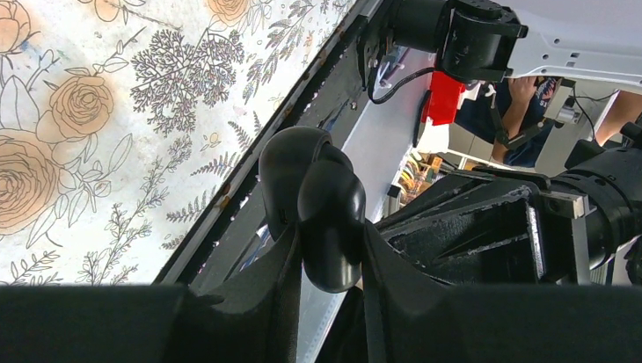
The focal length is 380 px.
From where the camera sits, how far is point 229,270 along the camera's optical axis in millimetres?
326

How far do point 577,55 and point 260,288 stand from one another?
1.516 ft

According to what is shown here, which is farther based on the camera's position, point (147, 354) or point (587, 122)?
point (587, 122)

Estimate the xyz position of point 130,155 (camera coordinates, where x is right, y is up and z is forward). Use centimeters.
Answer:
(-9.5, 1.3, 19.4)

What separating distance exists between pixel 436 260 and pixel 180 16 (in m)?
0.18

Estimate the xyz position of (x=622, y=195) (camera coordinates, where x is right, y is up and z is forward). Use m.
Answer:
(0.178, -0.008, 0.212)

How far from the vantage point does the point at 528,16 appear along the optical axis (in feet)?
1.31

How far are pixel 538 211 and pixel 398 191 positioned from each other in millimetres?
705

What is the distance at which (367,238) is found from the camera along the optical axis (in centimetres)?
12.2

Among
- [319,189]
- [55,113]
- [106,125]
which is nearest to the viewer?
[319,189]

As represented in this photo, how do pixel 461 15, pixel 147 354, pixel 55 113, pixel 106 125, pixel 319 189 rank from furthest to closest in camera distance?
pixel 461 15, pixel 106 125, pixel 55 113, pixel 319 189, pixel 147 354

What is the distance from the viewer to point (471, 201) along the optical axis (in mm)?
176

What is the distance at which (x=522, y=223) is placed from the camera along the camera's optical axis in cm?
17.9

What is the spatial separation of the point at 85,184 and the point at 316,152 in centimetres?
11.4

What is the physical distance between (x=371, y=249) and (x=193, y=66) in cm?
15.6

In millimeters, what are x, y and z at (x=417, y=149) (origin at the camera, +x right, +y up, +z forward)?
(269, 88, 1040)

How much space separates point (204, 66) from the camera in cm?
21.9

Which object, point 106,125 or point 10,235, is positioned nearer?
point 10,235

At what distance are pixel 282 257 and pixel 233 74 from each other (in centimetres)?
17.1

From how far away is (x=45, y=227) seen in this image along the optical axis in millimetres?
167

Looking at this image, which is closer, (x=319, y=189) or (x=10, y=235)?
(x=319, y=189)

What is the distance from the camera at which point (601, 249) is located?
0.662 ft

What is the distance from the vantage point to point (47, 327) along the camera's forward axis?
3.3 centimetres
